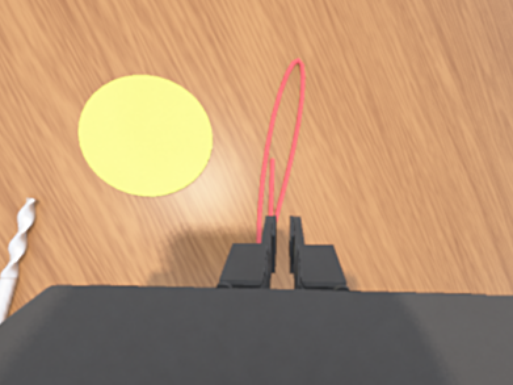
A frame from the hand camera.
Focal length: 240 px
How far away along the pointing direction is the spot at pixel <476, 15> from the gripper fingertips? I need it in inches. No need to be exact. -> approximately 8 in
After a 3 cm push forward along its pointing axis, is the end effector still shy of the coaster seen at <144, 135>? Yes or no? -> yes
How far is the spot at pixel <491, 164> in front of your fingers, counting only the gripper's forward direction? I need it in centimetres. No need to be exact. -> approximately 15 cm
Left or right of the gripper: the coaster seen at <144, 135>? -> left
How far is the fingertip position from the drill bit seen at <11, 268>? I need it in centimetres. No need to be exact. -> approximately 17 cm
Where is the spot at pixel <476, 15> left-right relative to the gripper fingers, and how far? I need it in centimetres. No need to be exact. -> right by 21 cm
